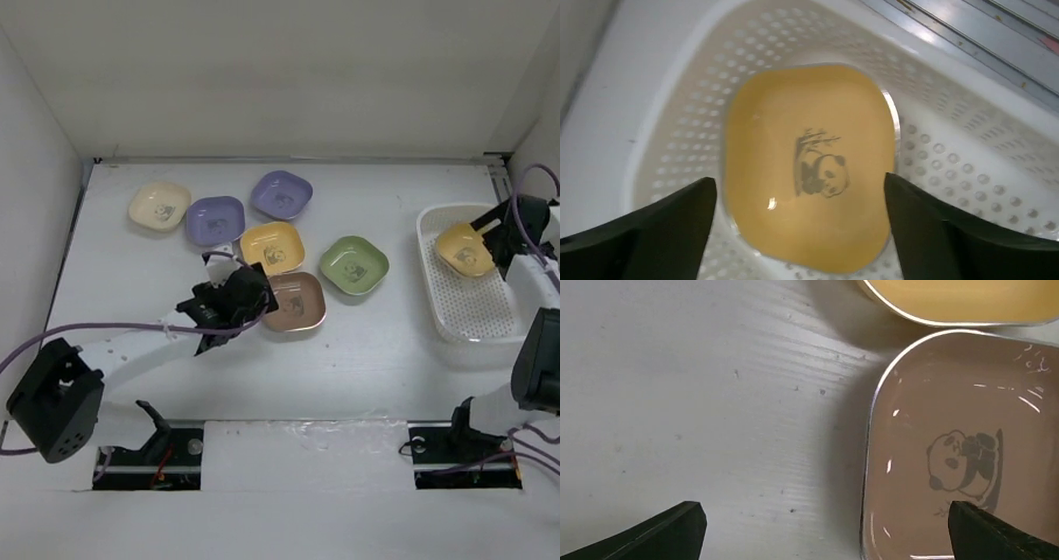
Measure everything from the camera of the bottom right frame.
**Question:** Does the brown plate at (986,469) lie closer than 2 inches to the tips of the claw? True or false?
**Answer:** False

